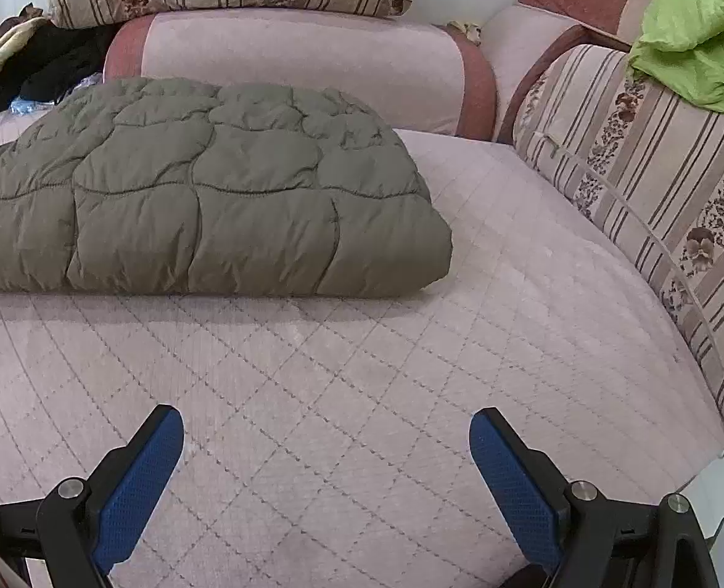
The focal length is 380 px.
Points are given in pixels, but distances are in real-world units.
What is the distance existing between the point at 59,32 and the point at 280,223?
82.6cm

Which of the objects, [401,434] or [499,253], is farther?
[499,253]

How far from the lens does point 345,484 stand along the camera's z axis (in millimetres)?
206

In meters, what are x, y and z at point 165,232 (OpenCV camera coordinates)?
(-0.134, -0.043, 0.233)

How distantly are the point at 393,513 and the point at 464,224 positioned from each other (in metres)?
0.35

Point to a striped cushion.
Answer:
(691, 224)

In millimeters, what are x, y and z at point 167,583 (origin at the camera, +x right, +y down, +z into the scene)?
(-99, 154, 136)

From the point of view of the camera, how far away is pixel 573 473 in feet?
0.76

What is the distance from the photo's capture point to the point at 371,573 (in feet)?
0.56

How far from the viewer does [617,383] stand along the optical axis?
30.0 centimetres

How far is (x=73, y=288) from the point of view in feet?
0.77

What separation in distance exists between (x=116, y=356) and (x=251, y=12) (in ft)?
2.21

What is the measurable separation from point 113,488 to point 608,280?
0.54m

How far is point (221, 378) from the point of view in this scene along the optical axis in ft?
0.78

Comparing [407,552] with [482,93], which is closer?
[407,552]

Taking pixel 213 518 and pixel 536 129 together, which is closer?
pixel 213 518

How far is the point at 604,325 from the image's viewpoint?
361 millimetres

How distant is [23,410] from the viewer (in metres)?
0.17
